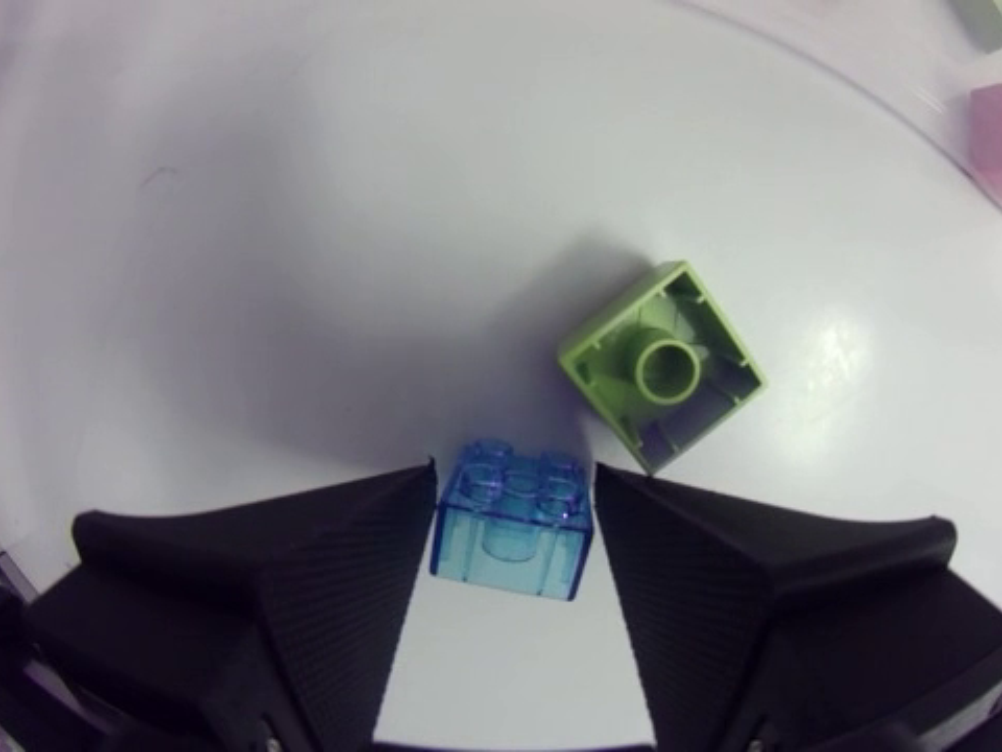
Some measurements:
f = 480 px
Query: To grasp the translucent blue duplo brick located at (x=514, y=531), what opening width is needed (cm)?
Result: Approx. 3.6 centimetres.
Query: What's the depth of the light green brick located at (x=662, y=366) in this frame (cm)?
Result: Approx. 9.6 centimetres.
